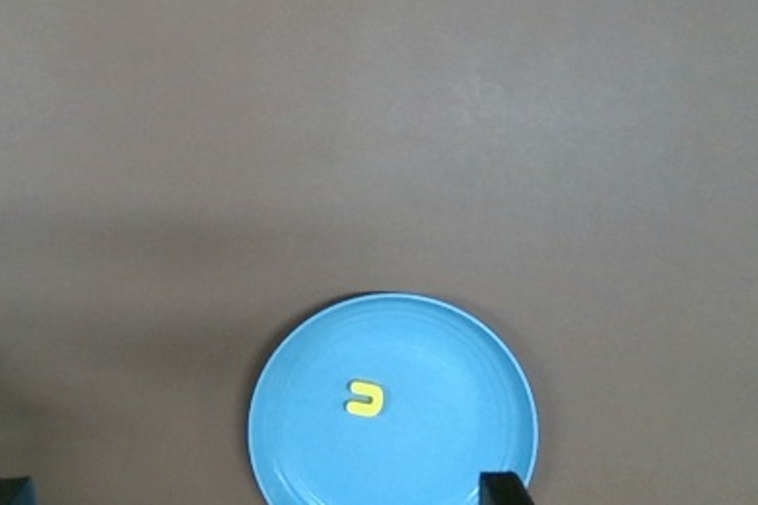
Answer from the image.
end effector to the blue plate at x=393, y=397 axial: 357 mm.
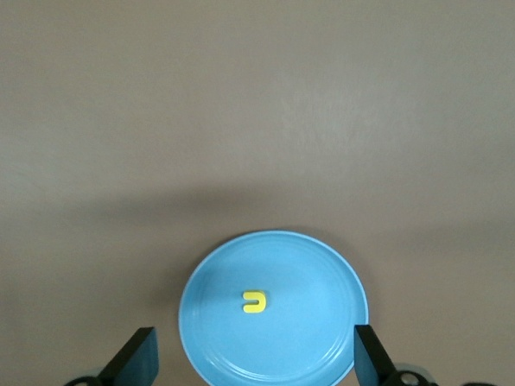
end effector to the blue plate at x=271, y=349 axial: 196 mm.
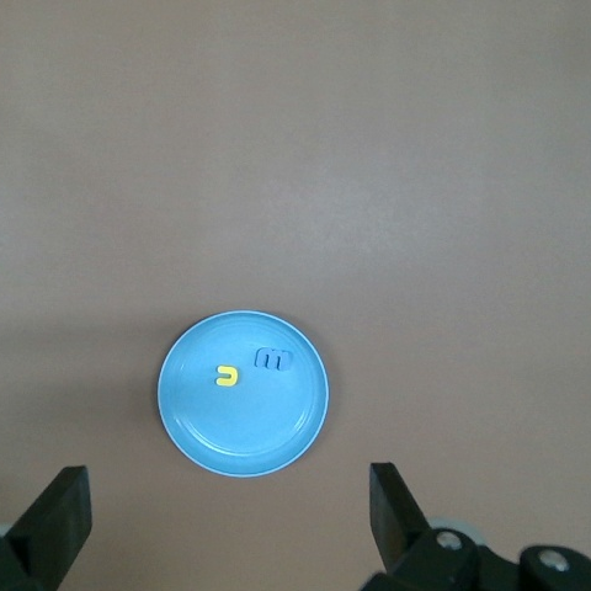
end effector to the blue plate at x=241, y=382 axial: 400 mm.
